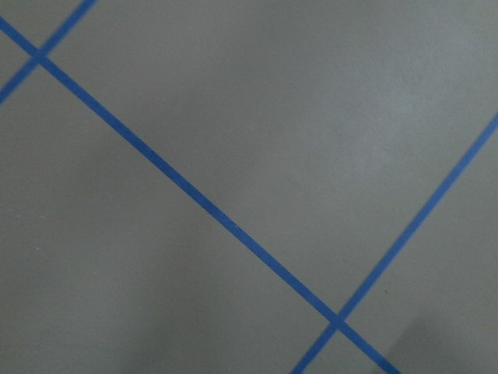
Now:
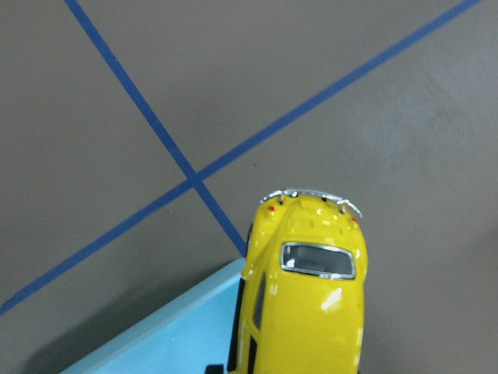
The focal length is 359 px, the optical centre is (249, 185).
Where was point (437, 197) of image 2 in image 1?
out of view
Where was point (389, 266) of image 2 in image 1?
out of view
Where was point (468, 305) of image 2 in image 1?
out of view
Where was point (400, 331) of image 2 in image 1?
out of view
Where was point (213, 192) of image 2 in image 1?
[356, 329]
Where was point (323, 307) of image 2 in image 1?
out of view
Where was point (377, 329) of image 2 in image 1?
out of view
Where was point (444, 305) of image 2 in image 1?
out of view
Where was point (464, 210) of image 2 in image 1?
out of view
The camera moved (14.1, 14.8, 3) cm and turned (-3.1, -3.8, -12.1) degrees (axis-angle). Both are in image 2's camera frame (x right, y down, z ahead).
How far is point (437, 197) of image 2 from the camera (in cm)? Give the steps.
Match in image 1: out of view, so can't triangulate
Estimated depth ≈ 36.3 cm
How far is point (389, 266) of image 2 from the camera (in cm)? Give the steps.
Match in image 1: out of view, so can't triangulate
Estimated depth ≈ 36.2 cm
